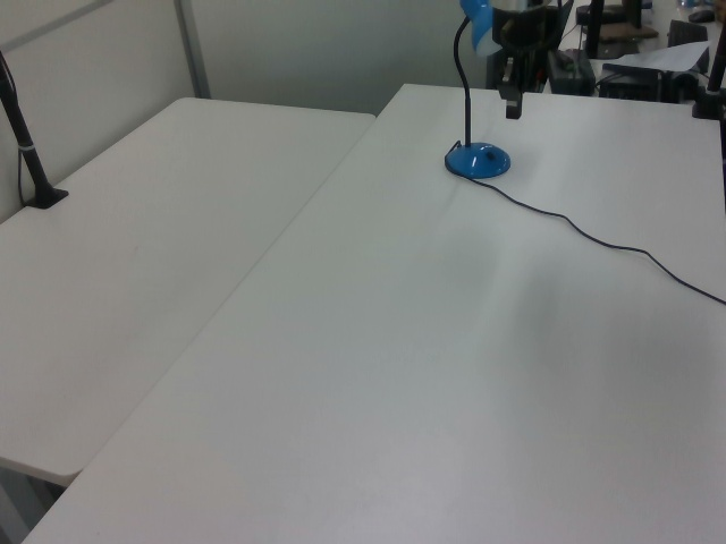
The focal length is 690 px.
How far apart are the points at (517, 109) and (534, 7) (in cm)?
17.2
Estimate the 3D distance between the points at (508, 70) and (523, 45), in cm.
3.9
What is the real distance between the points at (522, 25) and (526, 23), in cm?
0.7
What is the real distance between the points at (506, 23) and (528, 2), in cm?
4.3
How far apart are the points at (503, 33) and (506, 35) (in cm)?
0.6
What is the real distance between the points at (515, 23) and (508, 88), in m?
0.094
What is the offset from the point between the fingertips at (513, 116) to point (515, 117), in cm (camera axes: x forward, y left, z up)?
-1.6, 0.0, -0.5
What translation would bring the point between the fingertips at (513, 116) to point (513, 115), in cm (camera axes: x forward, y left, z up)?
-1.8, 0.4, -0.2
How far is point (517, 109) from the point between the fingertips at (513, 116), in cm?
2.1
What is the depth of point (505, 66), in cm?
101.2
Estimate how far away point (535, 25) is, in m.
0.975
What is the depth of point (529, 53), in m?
1.036
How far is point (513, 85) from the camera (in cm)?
100.7
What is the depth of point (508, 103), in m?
1.076
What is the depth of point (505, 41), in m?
0.994
